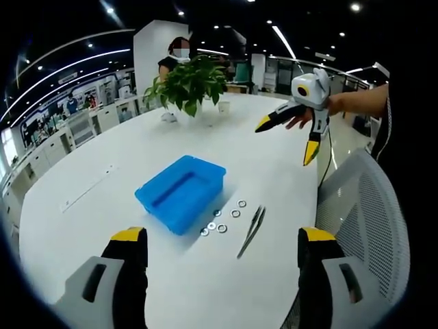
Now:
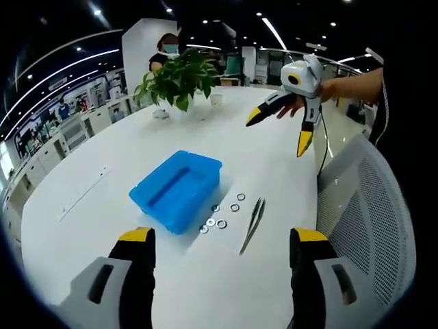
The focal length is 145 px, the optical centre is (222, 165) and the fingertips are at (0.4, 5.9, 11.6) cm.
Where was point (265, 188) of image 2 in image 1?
[267, 197]
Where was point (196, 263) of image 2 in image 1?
[195, 264]
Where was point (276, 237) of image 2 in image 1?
[275, 245]
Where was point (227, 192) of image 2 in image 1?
[229, 199]
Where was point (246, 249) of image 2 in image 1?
[244, 253]
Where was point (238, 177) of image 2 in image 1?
[241, 184]
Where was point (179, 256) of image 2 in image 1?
[179, 256]
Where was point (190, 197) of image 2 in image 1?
[193, 201]
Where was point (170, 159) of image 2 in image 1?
[176, 163]
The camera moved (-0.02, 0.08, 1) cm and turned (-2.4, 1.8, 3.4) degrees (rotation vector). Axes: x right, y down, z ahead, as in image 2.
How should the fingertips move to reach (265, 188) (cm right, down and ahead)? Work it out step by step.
Same point in image 1: (267, 197)
Lens distortion: small
With the camera's turn undone = (267, 197) rotated by (2.4, -1.8, -3.4) degrees = (263, 188)
Parallax in x = 263 - 265 = -2 px, too small to triangulate
Estimated depth ~ 30.3 cm
Right of the camera ~ 9.4 cm
Down from the camera ~ 5.2 cm
From the fingertips = (right, down, depth) - fingertips = (9.4, 5.2, 30.3) - (0.4, 5.9, 11.6) = (9.0, -0.7, 18.7) cm
Between the fingers? no
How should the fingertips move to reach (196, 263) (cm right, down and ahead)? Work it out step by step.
Same point in image 1: (195, 264)
Lens distortion: too large to triangulate
Estimated depth ~ 18.4 cm
Right of the camera ~ -3.9 cm
Down from the camera ~ 15.2 cm
From the fingertips = (right, down, depth) - fingertips = (-3.9, 15.2, 18.4) - (0.4, 5.9, 11.6) = (-4.3, 9.3, 6.8) cm
Between the fingers? no
